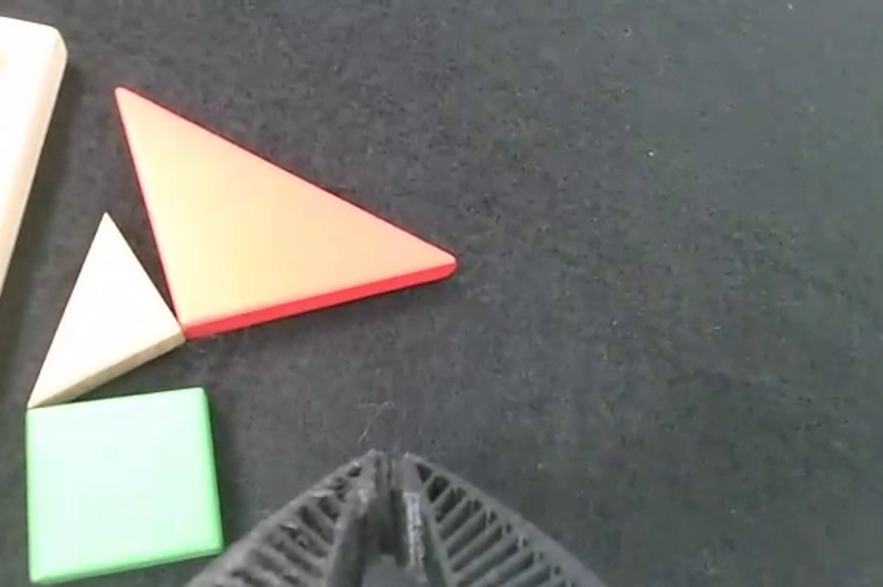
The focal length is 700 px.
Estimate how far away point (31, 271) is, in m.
0.157
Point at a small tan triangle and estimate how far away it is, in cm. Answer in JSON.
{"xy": [105, 317], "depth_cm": 15.5}
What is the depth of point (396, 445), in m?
0.163
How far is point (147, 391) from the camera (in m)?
0.156
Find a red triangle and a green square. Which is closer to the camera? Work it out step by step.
Red triangle: at (265, 232), depth ≈ 16.9 cm
Green square: at (121, 484), depth ≈ 14.2 cm
Compare the depths: 14.2 < 16.9
Closer to the camera: green square
